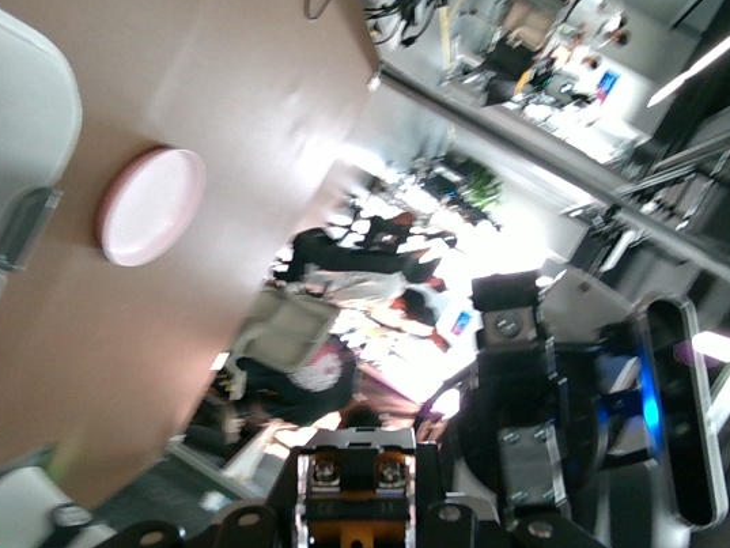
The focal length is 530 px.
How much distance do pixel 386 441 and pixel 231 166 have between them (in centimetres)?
87.2

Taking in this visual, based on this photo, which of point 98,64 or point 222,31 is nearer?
point 98,64

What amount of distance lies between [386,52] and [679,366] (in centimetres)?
128.9

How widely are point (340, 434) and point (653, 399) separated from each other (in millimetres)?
252

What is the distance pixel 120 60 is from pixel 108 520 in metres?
1.117

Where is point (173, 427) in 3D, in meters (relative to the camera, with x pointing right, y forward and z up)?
(-0.518, 1.455, -0.417)

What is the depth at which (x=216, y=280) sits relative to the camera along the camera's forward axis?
3.860 ft

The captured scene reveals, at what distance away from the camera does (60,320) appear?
0.737m

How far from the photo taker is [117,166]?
2.212 feet

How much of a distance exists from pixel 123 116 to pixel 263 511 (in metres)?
0.625

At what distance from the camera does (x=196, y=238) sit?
0.978 meters

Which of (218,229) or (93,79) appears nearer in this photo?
(93,79)

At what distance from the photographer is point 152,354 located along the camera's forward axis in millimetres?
1076

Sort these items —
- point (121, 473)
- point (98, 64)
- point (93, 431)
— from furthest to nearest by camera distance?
point (121, 473), point (93, 431), point (98, 64)

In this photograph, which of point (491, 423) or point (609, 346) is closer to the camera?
point (491, 423)

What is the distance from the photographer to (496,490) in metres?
0.282

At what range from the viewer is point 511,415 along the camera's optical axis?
283 mm

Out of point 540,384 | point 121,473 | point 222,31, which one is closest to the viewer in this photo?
point 540,384

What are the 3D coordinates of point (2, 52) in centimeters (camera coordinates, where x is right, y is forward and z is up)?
(-19.4, 29.3, 11.9)

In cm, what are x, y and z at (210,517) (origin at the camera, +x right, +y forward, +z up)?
(-42.8, 148.1, -67.6)

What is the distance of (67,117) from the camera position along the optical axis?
34.2cm

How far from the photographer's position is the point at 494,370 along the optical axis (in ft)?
0.932

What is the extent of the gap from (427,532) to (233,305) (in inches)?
51.20
